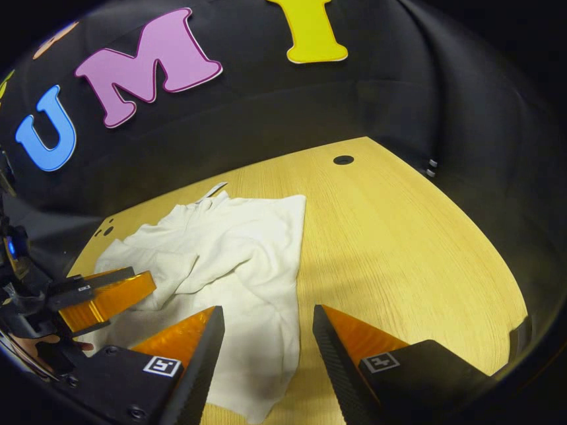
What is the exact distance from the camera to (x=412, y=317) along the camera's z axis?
18.5 centimetres

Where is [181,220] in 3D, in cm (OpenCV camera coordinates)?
(-25.8, 2.1, 49.2)

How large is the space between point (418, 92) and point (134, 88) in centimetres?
79.5

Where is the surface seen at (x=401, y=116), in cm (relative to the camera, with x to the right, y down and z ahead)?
(38.1, -34.4, 53.1)

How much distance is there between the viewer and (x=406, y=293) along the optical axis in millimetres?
214

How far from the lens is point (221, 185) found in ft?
1.945

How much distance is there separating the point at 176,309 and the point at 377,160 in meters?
0.562

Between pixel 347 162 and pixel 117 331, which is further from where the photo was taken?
pixel 347 162

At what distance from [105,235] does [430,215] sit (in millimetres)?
983

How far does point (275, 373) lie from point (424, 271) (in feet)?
0.762

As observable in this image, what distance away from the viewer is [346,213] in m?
0.366

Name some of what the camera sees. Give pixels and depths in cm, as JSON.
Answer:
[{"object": "table", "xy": [402, 254], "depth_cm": 26.2}]

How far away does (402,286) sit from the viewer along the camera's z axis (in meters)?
0.224

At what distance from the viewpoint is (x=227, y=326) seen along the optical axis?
0.236 metres

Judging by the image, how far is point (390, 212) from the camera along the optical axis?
0.335 m

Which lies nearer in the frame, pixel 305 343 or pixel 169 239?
pixel 305 343

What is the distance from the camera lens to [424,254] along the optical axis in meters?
0.249
